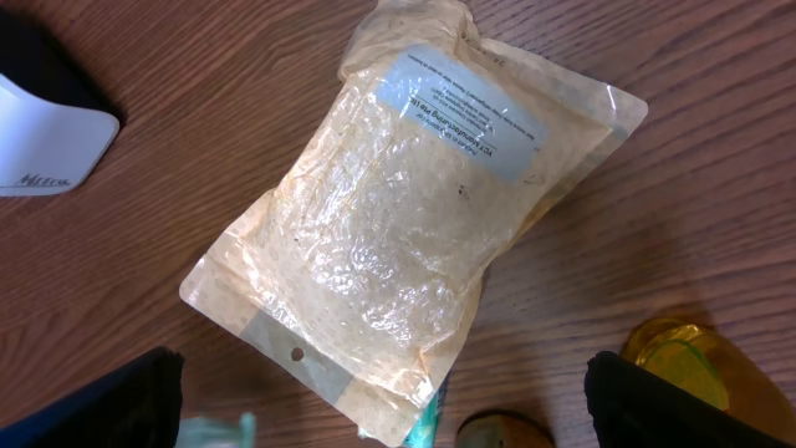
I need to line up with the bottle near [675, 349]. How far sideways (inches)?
Just about 5.4 in right.
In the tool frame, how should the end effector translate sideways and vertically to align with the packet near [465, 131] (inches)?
Shift 1.3 in right and 1.3 in up.
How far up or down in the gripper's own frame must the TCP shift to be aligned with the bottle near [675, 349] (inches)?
You'd move 2.6 in down.
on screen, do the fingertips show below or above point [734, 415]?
In the 2D image, the fingertips are above point [734, 415].
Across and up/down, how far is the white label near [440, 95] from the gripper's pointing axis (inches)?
Move 0.8 in right and 1.9 in up.
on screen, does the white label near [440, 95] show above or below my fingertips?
In the camera image, the white label near [440, 95] is above the fingertips.
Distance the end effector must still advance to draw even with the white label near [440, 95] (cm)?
11.9 cm ahead.
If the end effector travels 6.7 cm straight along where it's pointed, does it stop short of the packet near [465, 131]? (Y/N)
Y
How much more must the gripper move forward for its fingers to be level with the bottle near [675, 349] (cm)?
8.1 cm forward.
